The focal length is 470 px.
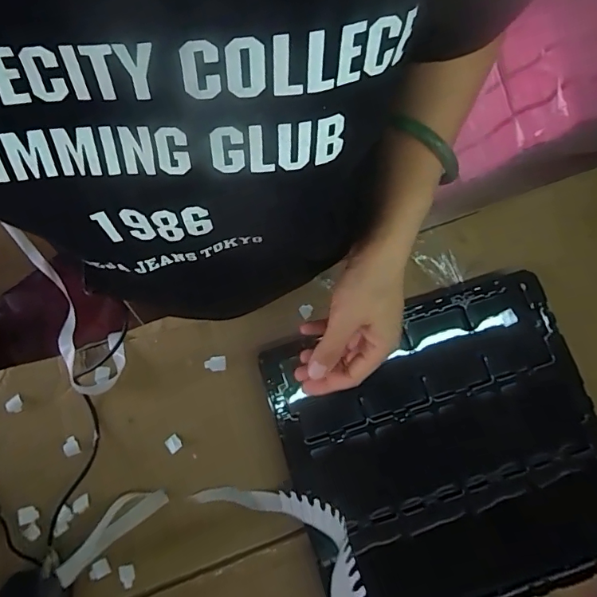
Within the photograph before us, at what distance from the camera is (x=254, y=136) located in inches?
8.21

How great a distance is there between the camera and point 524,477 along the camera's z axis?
0.59 meters

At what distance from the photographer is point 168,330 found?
63.1cm

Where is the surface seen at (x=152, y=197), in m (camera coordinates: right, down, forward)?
(-0.077, -0.054, 0.236)

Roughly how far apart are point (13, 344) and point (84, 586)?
78.4cm

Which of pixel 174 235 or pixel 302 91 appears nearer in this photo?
pixel 302 91

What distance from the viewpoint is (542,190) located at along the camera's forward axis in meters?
0.74

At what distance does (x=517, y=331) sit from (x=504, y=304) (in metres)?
0.04

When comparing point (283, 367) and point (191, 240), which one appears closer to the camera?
point (191, 240)

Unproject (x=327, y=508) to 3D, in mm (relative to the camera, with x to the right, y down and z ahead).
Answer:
(28, 220, 539)

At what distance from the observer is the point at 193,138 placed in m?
0.21

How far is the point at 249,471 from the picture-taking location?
618 millimetres

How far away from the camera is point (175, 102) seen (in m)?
0.20

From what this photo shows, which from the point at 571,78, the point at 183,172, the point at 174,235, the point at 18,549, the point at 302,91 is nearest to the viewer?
the point at 302,91

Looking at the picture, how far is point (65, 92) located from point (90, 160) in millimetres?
34

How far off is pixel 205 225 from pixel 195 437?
0.42 meters

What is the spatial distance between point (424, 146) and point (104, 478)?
540 mm

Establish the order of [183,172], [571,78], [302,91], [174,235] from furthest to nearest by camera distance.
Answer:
[571,78] → [174,235] → [183,172] → [302,91]

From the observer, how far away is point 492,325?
0.62m

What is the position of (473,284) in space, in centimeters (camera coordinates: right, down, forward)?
(23.2, -2.4, 65.2)

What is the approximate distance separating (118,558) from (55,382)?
8.87 inches

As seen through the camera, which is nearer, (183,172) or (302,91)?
(302,91)

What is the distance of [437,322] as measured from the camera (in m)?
0.62
